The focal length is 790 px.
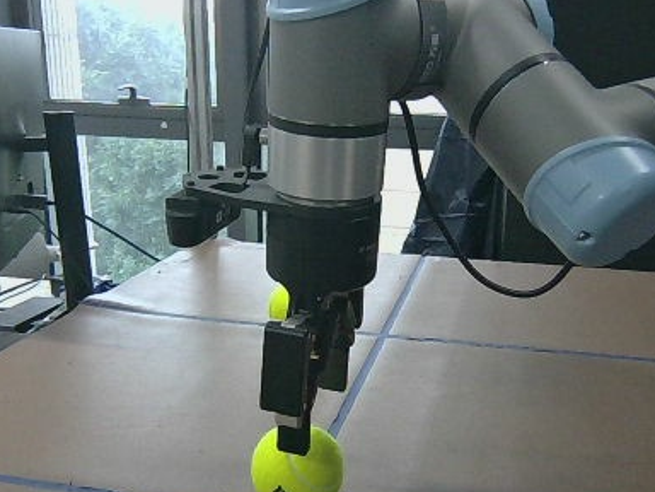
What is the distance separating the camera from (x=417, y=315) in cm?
103.0

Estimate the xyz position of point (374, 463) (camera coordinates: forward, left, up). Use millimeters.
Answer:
(652, -39, -182)

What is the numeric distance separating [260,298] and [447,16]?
68.9cm

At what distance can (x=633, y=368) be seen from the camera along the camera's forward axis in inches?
33.73

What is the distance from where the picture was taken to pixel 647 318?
1.021 meters

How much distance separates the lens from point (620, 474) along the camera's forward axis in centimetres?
63.5

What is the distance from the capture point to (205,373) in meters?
0.837

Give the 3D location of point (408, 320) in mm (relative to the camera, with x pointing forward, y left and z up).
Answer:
(1007, -104, -95)

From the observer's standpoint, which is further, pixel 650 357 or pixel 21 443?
pixel 650 357

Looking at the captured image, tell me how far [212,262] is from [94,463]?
63.8 centimetres

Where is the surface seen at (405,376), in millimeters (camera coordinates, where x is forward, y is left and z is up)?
(833, -82, -139)

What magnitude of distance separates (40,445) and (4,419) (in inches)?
2.73

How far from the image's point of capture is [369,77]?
0.436 metres

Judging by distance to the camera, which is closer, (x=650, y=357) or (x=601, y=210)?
(x=601, y=210)

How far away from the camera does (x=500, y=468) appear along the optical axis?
642 millimetres

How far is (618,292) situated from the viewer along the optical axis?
44.49 inches

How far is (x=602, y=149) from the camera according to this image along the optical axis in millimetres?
405

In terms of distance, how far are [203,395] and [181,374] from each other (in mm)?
58

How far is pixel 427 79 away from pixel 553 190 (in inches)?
4.08

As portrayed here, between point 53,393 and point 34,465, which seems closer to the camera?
point 34,465

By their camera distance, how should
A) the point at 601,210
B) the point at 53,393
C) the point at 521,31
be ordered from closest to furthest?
the point at 601,210
the point at 521,31
the point at 53,393

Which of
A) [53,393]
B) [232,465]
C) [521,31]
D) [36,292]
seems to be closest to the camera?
[521,31]

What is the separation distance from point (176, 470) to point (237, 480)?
5.5 cm
